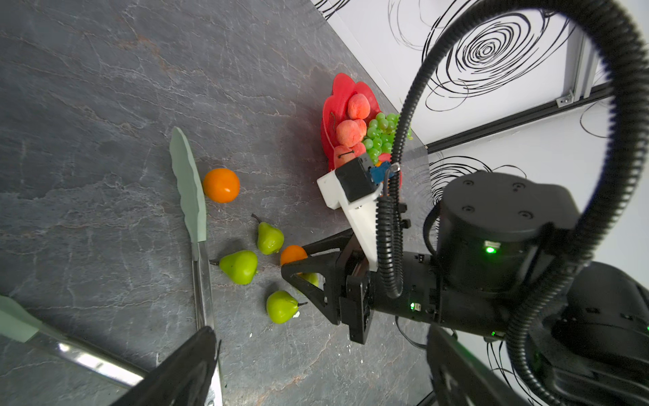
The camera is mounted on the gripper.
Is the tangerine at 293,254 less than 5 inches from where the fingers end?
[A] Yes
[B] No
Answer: [B] No
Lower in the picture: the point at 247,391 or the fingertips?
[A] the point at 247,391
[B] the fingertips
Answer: [A] the point at 247,391
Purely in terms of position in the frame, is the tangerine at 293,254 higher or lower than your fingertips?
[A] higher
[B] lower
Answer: [A] higher
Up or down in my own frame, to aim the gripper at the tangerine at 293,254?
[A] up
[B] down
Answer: [B] down
